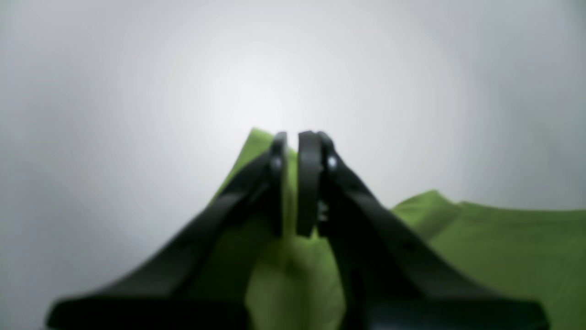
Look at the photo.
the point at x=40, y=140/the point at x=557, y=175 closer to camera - The point at x=40, y=140
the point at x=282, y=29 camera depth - 7.0in
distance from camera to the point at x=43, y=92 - 5.6in
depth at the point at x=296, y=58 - 7.0in
